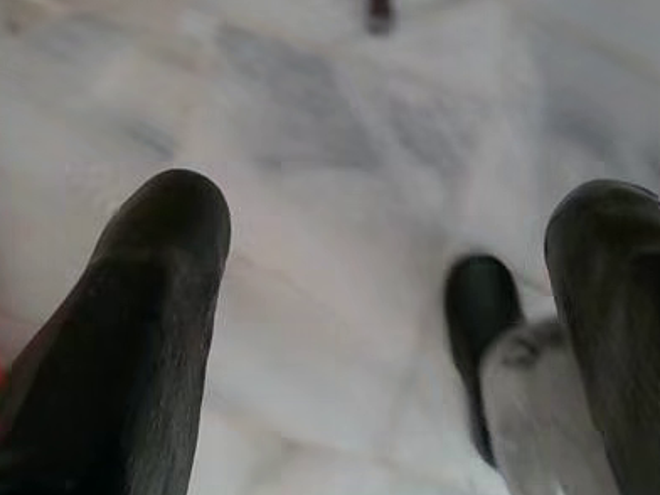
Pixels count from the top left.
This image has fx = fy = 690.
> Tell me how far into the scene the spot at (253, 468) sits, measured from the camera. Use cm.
Roughly 65.3cm
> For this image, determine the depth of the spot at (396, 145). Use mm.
Roughly 627mm
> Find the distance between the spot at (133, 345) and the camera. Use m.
Roughly 0.064m
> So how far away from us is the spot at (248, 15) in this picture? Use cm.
Roughly 62.8cm
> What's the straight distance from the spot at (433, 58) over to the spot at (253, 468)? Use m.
Roughly 0.418m
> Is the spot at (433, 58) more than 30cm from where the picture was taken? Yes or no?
Yes
